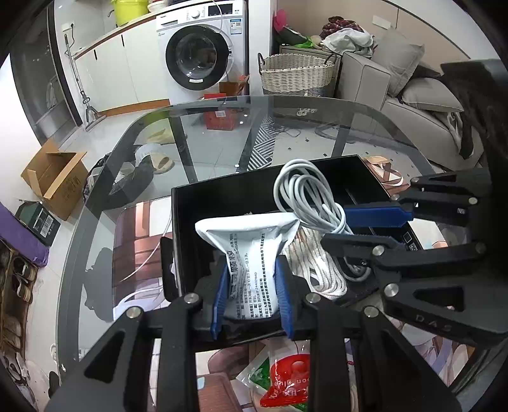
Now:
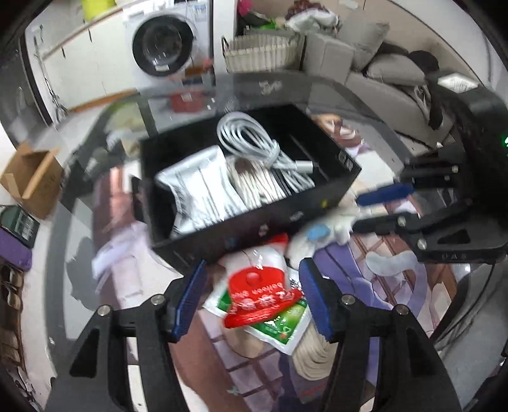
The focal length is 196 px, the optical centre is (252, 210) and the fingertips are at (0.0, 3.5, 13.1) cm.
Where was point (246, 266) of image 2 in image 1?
[293, 354]
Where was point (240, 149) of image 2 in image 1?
[301, 215]
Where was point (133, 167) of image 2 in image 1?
[164, 210]
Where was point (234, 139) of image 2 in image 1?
[296, 202]
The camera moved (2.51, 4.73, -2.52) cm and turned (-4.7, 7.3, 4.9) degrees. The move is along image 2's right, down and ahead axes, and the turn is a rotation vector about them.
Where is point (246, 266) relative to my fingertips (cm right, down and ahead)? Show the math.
In image 1: (293, 354)
Lens distortion: too large to triangulate
Depth by eye ~ 14.6 cm
Right of the camera = (x - centre x) * depth / focal length = (246 - 252) * 14.6 / 196 = -0.4 cm
Down from the camera = (y - centre y) * depth / focal length = (266 - 210) * 14.6 / 196 = 4.2 cm
Offset = (right, down, depth) - fingertips = (-0.4, 4.2, 14.6) - (0.0, 3.5, 13.1) = (-0.4, 0.7, 1.5) cm
If I closed now, would that point be between the fingertips? maybe
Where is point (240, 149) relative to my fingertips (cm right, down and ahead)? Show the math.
In image 1: (301, 215)
Lens distortion: small
Corrected for the turn = (301, 215) rotated by (4.7, -7.3, -4.9) degrees = (275, 196)
Parallax in y = 196 - 149 = 47 px
Pixels from centre = 196 - 210 = -14 px
Depth = (focal length * move down - pixels from centre * move ahead) / parallax = (196 * 4.73 - (-14) * (-2.52)) / 47 = (927.08 - 35.28) / 47 = 891.8 / 47 = 19.0 cm
Right of the camera ~ -1.2 cm
Down from the camera ~ -6.2 cm
Offset = (right, down, depth) - fingertips = (-1.2, -6.2, 19.0) - (0.0, 3.5, 13.1) = (-1.2, -9.7, 5.9) cm
If I closed now, would that point be between the fingertips? no
